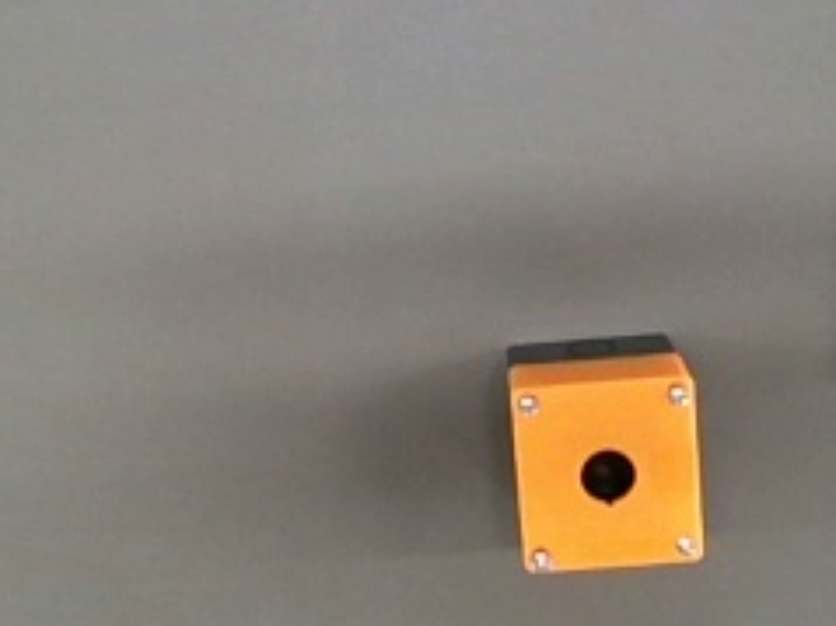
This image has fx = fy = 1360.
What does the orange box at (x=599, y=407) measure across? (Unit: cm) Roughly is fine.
Probably around 7cm.
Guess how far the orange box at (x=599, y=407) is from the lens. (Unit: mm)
Somewhere near 533mm.
